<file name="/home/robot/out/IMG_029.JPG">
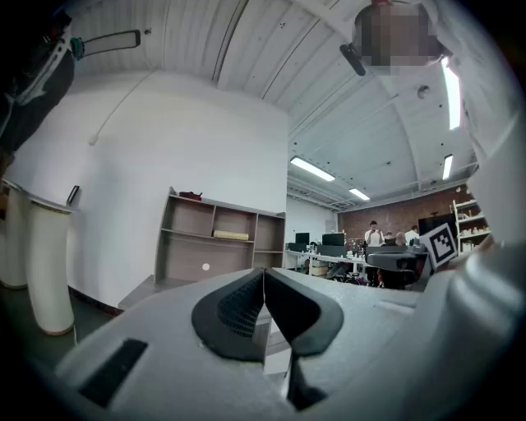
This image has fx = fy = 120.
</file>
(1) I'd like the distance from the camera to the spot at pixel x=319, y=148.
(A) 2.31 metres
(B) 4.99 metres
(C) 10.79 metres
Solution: A
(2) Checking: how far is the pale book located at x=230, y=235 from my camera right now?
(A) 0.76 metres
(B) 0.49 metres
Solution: A
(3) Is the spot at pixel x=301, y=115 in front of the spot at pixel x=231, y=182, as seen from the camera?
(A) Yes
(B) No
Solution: B
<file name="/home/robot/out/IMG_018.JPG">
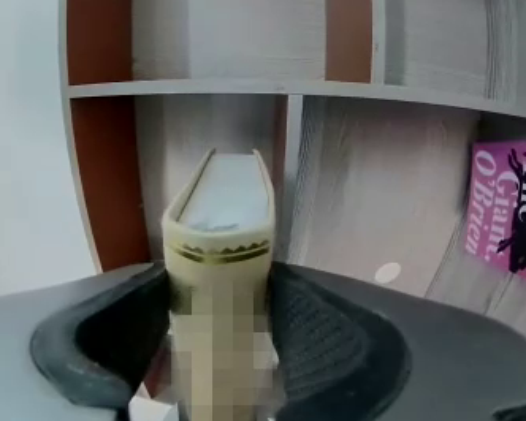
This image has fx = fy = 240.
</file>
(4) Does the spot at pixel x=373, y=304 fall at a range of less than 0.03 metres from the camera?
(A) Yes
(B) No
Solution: B
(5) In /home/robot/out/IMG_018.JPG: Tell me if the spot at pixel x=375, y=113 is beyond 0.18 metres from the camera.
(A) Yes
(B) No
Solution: A
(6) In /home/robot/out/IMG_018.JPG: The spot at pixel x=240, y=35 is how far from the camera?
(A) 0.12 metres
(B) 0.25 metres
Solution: B
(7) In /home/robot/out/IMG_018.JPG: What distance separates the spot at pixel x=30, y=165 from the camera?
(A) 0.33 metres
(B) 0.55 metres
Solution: A
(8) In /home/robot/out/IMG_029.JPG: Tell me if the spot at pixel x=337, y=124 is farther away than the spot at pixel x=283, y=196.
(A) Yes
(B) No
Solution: A
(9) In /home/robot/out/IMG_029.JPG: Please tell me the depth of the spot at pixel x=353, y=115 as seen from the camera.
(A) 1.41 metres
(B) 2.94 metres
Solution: A
